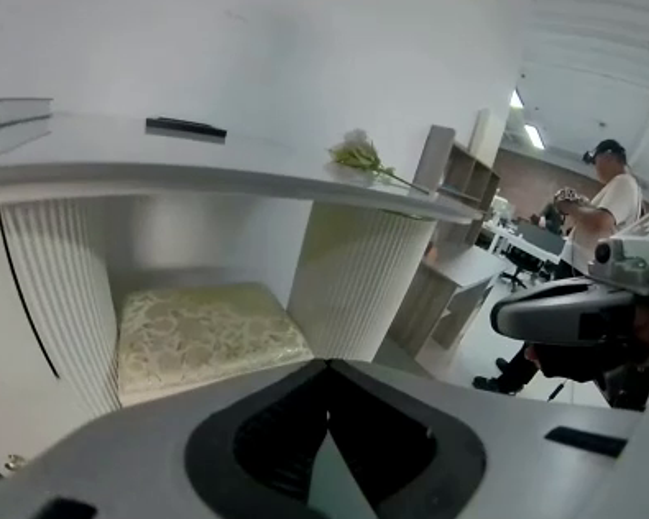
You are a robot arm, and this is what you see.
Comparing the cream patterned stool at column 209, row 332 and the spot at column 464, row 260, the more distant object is the spot at column 464, row 260.
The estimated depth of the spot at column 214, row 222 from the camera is 28.6 in.
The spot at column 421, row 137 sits 42.5 in from the camera.
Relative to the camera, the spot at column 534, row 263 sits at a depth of 119.0 in.
